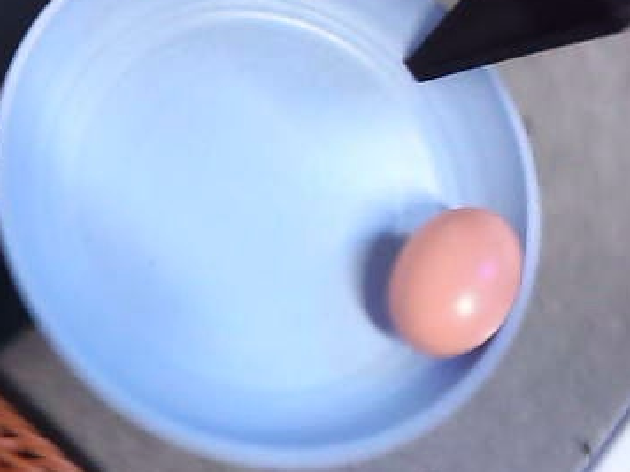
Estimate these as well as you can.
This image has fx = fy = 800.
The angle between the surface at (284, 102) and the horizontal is 12 degrees.
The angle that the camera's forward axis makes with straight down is 27 degrees.
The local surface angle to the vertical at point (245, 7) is 51 degrees.
